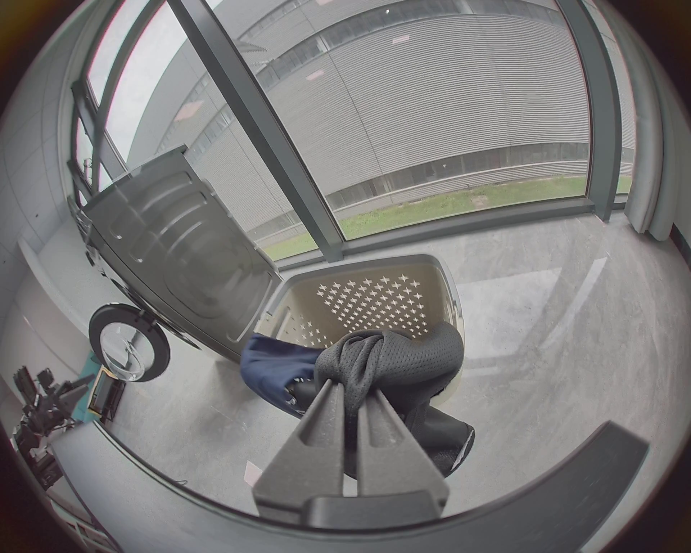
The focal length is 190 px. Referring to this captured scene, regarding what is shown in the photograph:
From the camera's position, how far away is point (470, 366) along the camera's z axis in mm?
446

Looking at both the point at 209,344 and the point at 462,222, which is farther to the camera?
the point at 462,222

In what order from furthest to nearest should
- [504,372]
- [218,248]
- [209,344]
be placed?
[218,248]
[209,344]
[504,372]

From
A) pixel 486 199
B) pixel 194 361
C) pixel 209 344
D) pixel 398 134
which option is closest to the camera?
pixel 209 344

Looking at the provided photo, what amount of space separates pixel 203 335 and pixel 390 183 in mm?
948

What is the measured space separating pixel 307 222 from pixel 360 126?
1.618 ft

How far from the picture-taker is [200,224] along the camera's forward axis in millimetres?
492

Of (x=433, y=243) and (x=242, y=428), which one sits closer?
(x=242, y=428)

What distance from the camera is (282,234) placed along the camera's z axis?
1.168 m

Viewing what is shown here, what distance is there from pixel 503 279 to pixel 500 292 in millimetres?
62

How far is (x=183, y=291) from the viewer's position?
42.7cm

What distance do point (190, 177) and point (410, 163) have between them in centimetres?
85.2

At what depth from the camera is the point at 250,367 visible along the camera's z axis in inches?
11.55

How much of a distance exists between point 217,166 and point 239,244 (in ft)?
2.226

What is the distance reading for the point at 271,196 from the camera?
961mm

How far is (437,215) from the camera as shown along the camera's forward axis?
872 millimetres

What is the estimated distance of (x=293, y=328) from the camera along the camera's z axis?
47.2 centimetres

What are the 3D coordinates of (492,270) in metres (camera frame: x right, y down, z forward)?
(0.569, -0.020, 0.616)

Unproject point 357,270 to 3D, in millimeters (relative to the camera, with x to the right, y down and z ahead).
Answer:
(25, -11, 405)

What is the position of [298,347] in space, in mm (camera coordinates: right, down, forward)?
(-123, 183, 449)

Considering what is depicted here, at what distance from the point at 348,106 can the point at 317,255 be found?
2.671 feet

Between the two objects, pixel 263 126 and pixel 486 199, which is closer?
pixel 263 126

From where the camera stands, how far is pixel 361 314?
52.6 centimetres
